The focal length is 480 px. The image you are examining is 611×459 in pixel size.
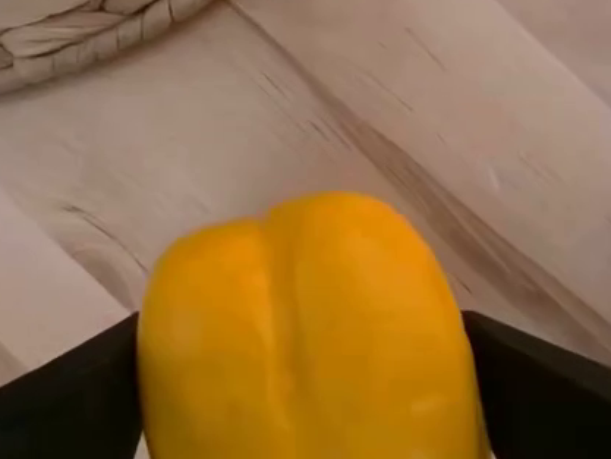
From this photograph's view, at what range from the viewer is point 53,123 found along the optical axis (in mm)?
144

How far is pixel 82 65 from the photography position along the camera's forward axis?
0.138m

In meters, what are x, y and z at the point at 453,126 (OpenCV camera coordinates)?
(0.041, -0.029, 0.137)

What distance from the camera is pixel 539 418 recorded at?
8.1 centimetres

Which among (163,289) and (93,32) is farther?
(93,32)

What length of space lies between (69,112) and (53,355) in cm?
8.0

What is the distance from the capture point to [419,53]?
0.136m

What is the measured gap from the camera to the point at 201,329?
8.1cm

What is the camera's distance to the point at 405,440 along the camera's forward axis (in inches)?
3.05

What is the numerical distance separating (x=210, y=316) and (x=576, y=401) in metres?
0.059

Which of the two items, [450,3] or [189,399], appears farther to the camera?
[450,3]

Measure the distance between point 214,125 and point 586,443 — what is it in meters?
0.116

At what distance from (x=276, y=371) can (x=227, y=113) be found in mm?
87

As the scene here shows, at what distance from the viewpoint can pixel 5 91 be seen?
0.141 meters

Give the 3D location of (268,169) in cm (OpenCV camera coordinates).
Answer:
(-1.1, -1.8, 14.1)

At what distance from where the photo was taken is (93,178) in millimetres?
145

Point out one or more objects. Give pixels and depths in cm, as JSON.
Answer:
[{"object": "yellow pepper", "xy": [306, 352], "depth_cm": 8.0}]
